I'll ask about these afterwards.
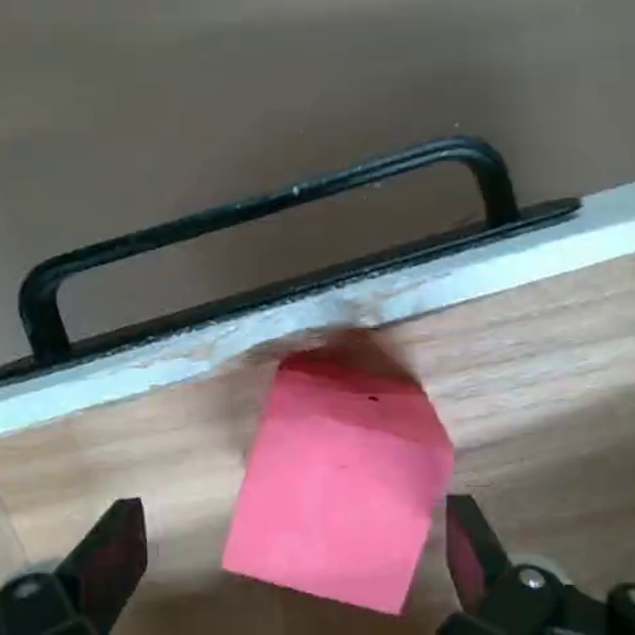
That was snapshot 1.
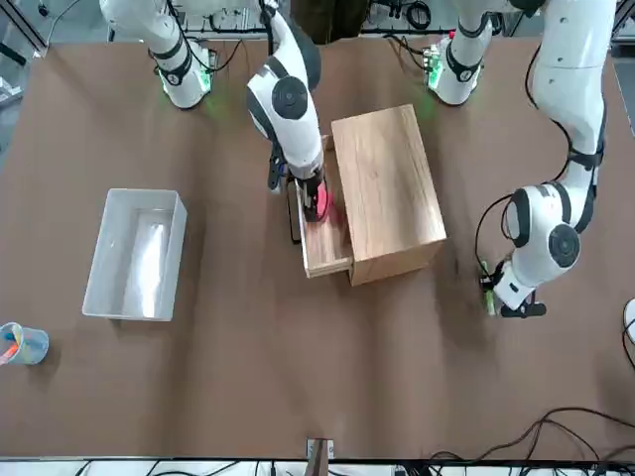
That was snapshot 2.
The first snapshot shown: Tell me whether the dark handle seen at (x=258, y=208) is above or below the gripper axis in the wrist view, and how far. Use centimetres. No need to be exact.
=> Estimate: 9 cm up.
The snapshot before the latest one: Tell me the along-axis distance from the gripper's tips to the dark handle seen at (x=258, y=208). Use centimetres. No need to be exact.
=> That'd be 2 cm.
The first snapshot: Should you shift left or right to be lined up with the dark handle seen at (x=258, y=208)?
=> That's left.
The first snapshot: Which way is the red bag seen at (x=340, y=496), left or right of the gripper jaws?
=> Right, I think.
